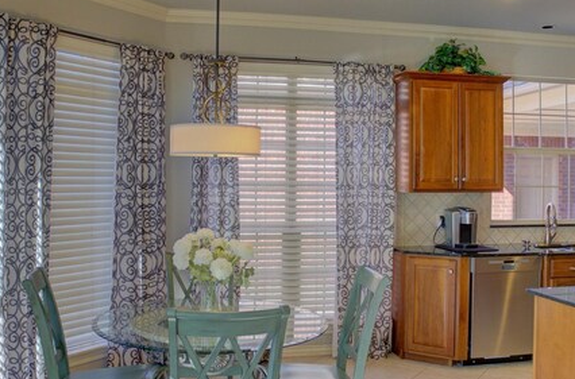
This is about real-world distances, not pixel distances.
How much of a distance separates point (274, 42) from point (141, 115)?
51.3 inches

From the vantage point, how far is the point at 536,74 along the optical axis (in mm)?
5013

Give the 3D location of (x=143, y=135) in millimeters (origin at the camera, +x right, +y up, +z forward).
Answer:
(-1043, 392, 3829)

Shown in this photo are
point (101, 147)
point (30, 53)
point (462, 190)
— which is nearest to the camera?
point (30, 53)

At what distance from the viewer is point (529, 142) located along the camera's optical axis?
16.7 feet

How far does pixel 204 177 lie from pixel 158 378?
5.09 feet

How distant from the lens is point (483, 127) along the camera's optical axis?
4.54 m

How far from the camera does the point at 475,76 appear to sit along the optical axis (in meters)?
4.49

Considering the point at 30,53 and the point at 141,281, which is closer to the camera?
the point at 30,53

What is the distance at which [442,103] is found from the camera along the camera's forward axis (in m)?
4.44

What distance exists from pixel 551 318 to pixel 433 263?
169cm

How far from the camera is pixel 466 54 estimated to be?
4.57 metres

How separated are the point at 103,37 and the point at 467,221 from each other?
3.25 m

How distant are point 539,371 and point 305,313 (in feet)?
3.93

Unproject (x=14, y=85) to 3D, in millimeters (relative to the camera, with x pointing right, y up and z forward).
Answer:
(-1632, 621, 3126)

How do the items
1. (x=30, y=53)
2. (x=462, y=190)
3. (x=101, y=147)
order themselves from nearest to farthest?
1. (x=30, y=53)
2. (x=101, y=147)
3. (x=462, y=190)

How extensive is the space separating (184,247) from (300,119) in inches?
82.9

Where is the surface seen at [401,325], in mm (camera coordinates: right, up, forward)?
(944, -1130, 4480)

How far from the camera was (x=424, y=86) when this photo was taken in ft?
14.5

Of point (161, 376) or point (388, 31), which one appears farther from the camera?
point (388, 31)

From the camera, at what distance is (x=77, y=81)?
11.9ft

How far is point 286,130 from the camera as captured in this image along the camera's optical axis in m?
4.41

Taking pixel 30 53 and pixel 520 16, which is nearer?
pixel 30 53
